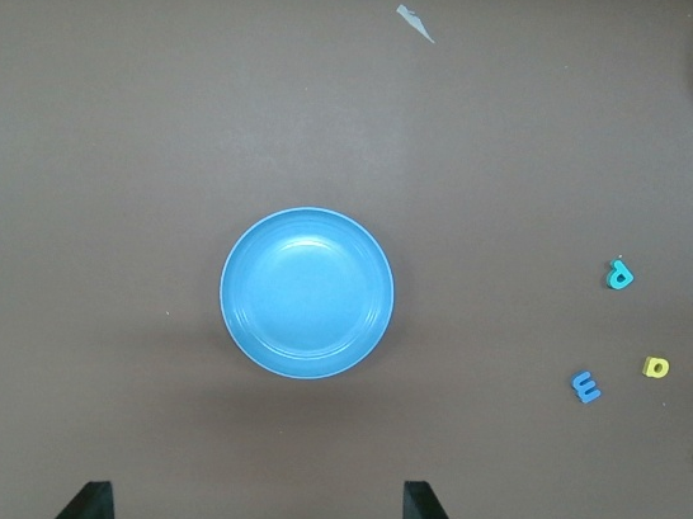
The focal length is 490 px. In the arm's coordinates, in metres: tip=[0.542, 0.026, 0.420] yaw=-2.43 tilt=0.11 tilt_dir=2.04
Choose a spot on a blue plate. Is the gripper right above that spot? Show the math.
Blue plate: pixel (307, 284)
Spot straight below the gripper: (291, 289)
Offset right in the picture ≈ 0.018 m
Offset up in the picture ≈ 0.006 m
Picture right, in the arm's axes = (cos(yaw), sin(yaw)) = (cos(-2.43), sin(-2.43)) = (-0.757, -0.653)
Picture up, in the arm's axes = (-sin(yaw), cos(yaw)) = (0.653, -0.757)
Move = offset right * picture right + offset up * picture up = 0.018 * (-0.757, -0.653) + 0.006 * (0.653, -0.757) = (-0.010, -0.016) m
Goal = tip + move = (0.542, 0.026) + (-0.010, -0.016) = (0.532, 0.010) m
Length of the move = sqrt((-0.010)^2 + (-0.016)^2) = 0.019 m
Lined up (within 0.02 m)? 0.019 < 0.02, so yes
